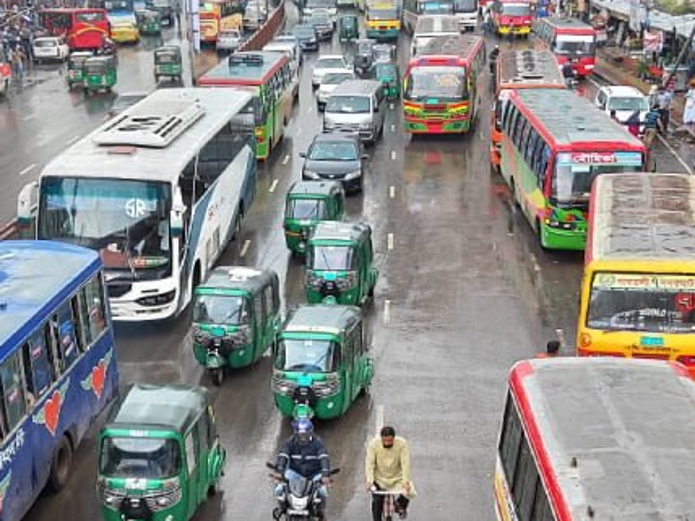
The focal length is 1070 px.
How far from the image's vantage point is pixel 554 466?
9.32 meters

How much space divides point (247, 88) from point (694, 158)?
1479cm

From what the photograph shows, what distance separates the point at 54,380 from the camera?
44.8ft

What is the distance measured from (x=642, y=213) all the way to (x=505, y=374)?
138 inches

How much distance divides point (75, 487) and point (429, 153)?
24.6 meters

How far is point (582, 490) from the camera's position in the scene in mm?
8830

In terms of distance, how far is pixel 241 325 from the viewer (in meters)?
17.3

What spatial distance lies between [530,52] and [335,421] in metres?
28.1

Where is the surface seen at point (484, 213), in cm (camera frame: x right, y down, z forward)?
(370, -127, 2908)

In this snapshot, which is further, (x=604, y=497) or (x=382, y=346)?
(x=382, y=346)

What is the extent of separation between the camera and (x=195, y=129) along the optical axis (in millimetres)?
23013

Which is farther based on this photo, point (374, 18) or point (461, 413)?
point (374, 18)

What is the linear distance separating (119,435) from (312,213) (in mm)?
12172

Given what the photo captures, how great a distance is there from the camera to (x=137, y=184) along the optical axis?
19.0 meters

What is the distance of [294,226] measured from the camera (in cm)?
2356

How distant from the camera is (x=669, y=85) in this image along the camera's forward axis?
41.3 m

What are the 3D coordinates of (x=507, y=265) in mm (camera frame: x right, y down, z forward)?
(3621, 113, 24412)

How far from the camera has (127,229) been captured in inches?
744

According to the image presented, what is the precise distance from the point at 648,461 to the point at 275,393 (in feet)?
24.1

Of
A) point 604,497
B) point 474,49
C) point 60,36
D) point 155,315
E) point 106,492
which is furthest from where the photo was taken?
point 60,36

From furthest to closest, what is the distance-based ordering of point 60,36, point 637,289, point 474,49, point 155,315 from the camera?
point 60,36 > point 474,49 > point 155,315 > point 637,289

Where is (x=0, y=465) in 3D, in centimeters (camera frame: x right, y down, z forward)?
(-387, 228, 1185)

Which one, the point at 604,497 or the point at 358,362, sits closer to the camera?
the point at 604,497
